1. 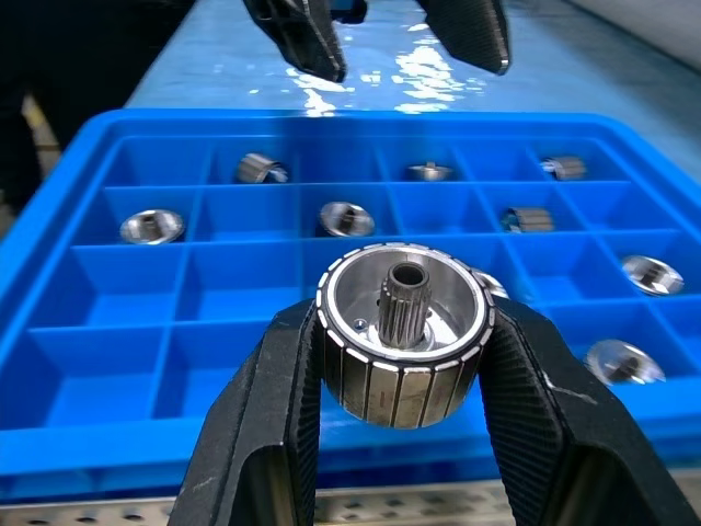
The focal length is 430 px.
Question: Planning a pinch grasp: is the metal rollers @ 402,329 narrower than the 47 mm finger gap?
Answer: Yes.

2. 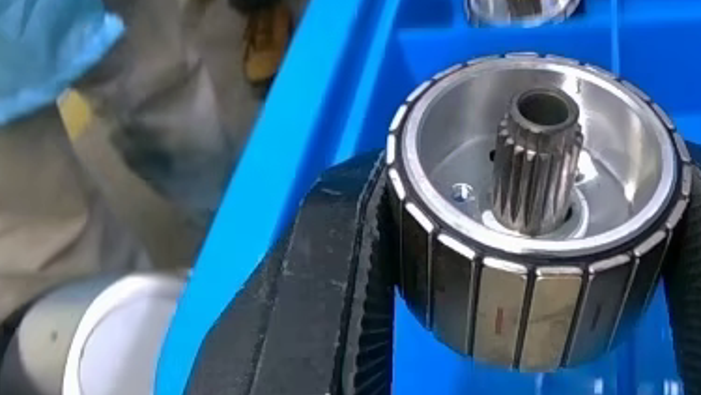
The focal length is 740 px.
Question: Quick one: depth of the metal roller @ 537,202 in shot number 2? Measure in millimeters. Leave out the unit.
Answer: 79

